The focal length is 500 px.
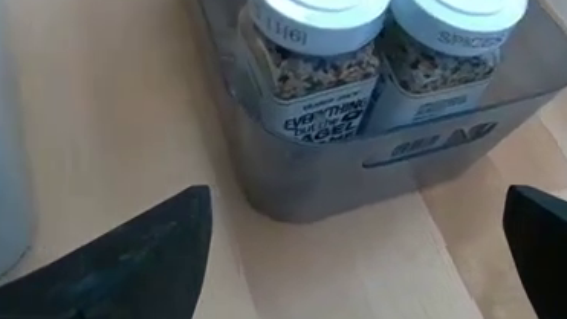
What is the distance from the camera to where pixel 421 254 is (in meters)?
0.234

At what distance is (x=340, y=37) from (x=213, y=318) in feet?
0.420

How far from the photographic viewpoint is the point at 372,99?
0.661 feet

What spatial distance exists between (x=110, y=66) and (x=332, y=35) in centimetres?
16.7

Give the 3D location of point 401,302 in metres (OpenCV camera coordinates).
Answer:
(0.052, 0.063, 0.221)

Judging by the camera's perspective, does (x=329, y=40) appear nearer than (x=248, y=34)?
Yes

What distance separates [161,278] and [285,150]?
93mm

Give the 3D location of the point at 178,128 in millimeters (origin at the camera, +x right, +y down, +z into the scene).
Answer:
(-54, -16, 258)

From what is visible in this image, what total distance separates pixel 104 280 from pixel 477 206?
221mm

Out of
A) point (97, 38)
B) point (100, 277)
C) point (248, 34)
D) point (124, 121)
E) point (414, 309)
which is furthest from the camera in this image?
point (97, 38)

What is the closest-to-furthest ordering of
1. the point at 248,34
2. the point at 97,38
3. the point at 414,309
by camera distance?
the point at 248,34, the point at 414,309, the point at 97,38

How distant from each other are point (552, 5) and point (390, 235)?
0.231 m

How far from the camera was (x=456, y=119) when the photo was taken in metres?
0.176

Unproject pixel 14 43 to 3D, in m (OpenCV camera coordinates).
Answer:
(-0.147, -0.064, 0.276)

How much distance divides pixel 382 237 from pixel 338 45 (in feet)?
0.377

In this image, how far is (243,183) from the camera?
0.235 m

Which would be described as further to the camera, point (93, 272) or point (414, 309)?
point (414, 309)

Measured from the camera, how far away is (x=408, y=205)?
24.7 cm

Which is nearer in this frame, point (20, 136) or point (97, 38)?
point (20, 136)

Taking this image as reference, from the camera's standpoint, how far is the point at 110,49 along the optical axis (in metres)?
0.280

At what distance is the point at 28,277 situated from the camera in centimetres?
6.9

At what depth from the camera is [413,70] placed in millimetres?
177

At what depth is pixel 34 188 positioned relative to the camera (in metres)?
0.233
